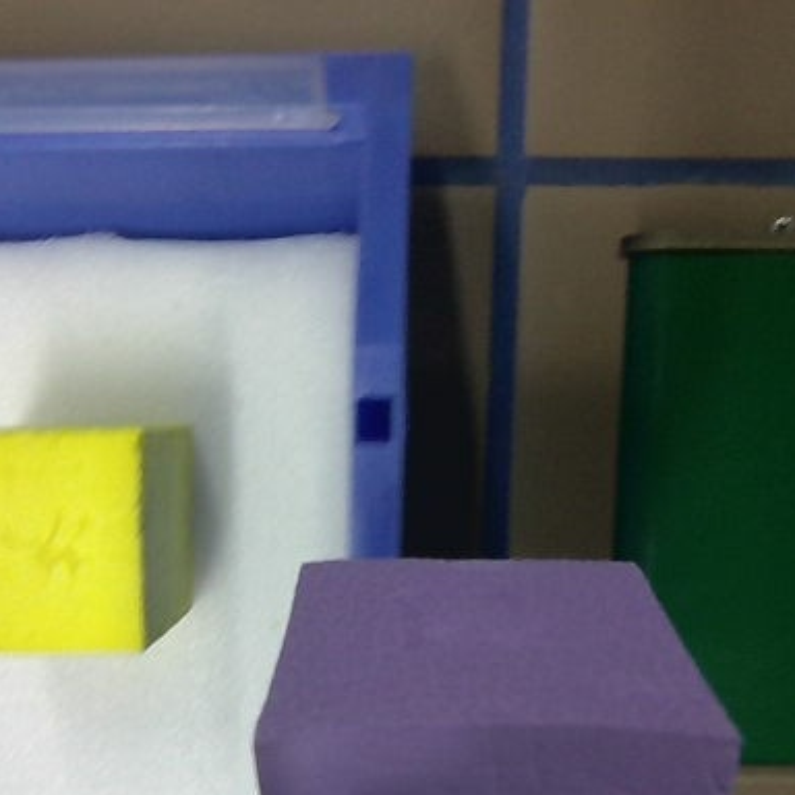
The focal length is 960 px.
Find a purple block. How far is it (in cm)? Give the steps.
Position in the image: (497, 746)
Edge pixels: (259, 777), (731, 777)
Apparent size = 731 - 259 = 472 px
Real size ≈ 5.9 cm
Distance = focal length * real size / apparent size = 960 * 5.9 / 472 = 12.0 cm
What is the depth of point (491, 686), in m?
0.126
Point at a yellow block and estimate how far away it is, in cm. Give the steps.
Position in the image: (69, 518)
Edge pixels: (62, 430), (65, 651)
Apparent size = sqrt((65 - 62)^2 + (651 - 430)^2) = 221 px
Real size ≈ 6.2 cm
Distance = focal length * real size / apparent size = 960 * 6.2 / 221 = 26.9 cm
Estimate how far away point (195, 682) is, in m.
0.333
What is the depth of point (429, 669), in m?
0.130
